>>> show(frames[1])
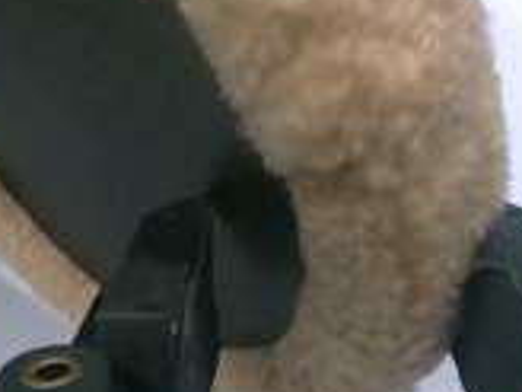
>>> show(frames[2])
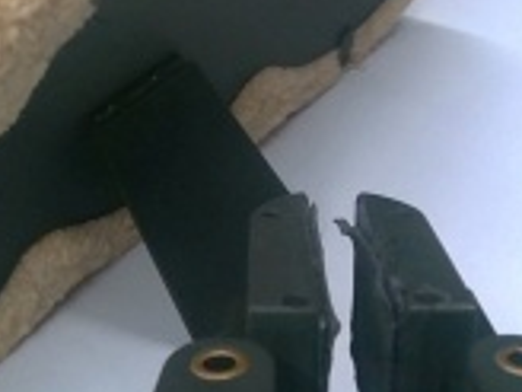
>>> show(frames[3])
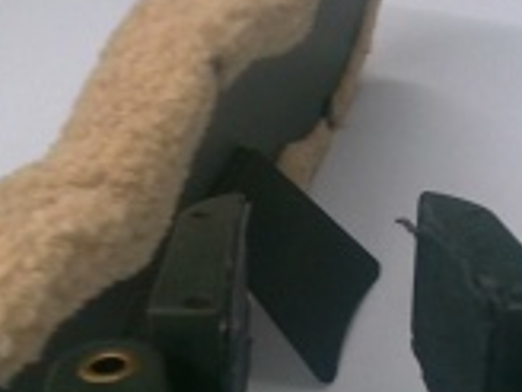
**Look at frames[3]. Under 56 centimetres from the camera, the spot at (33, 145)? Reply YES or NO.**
YES

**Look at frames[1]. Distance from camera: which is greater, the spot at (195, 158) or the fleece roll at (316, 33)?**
The spot at (195, 158)

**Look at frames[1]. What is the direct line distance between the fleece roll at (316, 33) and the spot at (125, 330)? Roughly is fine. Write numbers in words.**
Four centimetres

